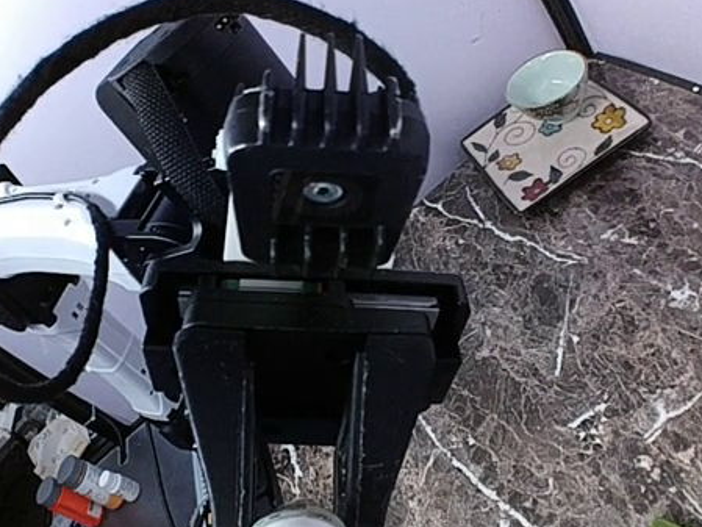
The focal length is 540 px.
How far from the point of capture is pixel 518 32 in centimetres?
75.4

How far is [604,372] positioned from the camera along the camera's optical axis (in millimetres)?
443

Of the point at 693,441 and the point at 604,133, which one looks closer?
the point at 693,441

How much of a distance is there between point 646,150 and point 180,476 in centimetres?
74.7

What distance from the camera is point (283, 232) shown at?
112 mm

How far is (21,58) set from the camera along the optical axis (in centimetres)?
54.6

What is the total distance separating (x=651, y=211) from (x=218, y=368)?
1.725ft

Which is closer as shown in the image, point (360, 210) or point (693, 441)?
point (360, 210)

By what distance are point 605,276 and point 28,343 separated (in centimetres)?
79.2

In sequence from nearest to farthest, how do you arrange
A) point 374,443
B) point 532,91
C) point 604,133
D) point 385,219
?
point 385,219
point 374,443
point 604,133
point 532,91

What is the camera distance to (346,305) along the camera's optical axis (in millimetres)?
154

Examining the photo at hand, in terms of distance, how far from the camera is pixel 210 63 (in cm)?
18.0

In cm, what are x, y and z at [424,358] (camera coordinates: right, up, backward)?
(2.0, -2.6, -14.5)

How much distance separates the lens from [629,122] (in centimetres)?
58.6

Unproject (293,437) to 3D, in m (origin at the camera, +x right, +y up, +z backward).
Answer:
(-0.020, -0.061, -0.180)

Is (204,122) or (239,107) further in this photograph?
(204,122)

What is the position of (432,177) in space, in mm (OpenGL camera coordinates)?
(124, 130, -804)

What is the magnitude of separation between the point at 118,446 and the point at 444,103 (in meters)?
0.78

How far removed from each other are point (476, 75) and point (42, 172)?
63.2 cm

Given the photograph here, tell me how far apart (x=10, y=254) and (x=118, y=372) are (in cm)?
20.5

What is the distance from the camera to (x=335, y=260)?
0.12 meters

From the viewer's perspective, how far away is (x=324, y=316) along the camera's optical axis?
0.15 metres

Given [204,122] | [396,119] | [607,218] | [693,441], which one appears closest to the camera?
[396,119]
